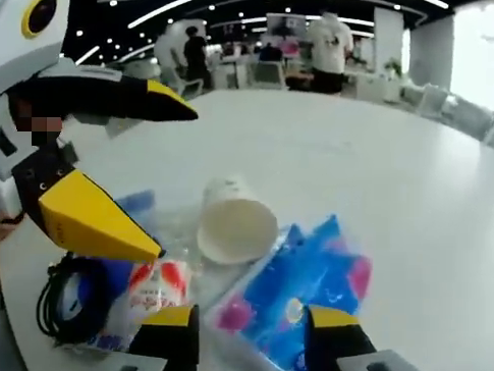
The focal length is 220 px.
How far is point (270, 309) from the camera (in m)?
0.137
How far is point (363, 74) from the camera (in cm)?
209.2
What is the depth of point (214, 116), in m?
0.614
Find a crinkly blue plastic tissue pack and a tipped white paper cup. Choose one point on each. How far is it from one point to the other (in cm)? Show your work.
Crinkly blue plastic tissue pack: at (300, 288), depth ≈ 14.9 cm
Tipped white paper cup: at (235, 222), depth ≈ 18.4 cm
Gap across the image ≈ 6.9 cm
Depth gap = 18.4 - 14.9 = 3.5 cm
Straight-line distance = sqrt(gap across the image^2 + depth gap^2) = sqrt(6.9^2 + 3.5^2) = 7.7 cm
